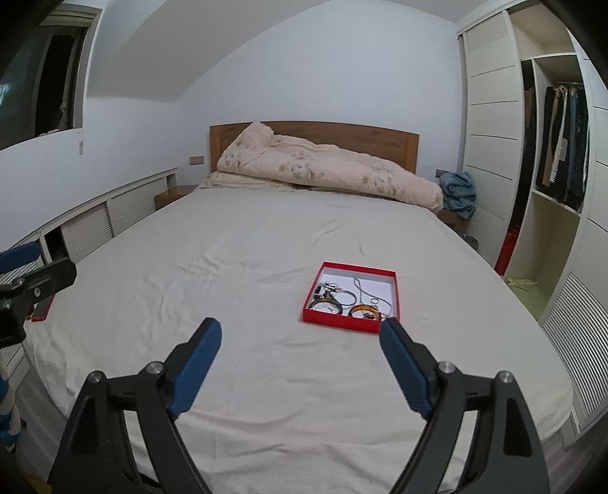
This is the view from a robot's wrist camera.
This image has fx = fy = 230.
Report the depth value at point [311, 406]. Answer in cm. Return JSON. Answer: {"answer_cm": 30.8}
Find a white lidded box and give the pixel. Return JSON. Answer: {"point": null}
